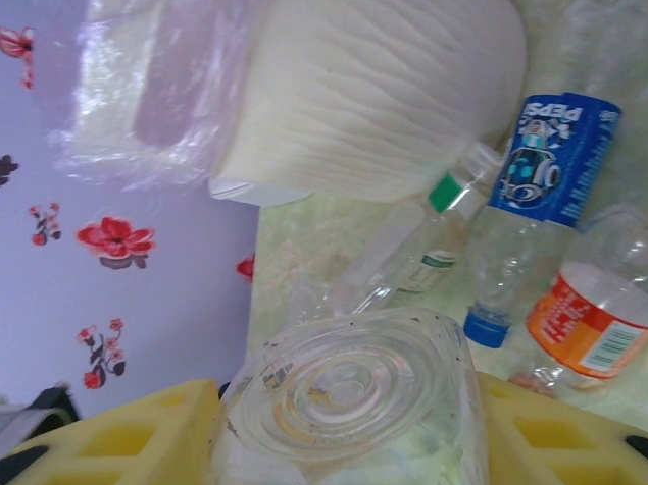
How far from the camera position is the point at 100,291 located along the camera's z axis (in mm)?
652

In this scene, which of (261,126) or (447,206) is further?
(447,206)

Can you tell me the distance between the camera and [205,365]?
2.429ft

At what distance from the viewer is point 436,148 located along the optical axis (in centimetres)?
30.6

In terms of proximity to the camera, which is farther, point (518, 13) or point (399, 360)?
point (518, 13)

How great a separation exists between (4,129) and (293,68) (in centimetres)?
59.9

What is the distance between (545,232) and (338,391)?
216mm

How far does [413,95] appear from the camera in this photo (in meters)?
0.265

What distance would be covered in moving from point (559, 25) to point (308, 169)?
0.225m

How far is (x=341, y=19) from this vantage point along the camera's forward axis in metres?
0.213

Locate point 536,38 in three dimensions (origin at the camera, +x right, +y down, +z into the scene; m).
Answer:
(0.172, -0.166, 0.318)

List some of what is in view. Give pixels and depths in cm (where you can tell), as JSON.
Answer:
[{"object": "clear bottle", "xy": [350, 401]}, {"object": "orange-labelled bottle", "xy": [586, 324], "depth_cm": 21.0}, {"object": "green-capped bottle", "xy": [427, 243], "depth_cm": 33.1}, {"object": "blue-labelled bottle", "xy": [554, 151], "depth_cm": 24.2}]

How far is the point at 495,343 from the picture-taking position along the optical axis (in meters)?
0.278

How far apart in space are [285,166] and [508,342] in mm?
217

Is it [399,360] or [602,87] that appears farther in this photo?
[602,87]

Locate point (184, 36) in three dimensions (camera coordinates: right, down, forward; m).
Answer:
(-0.064, -0.095, 0.181)

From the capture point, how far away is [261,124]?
0.767 ft

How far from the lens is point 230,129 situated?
0.226 meters
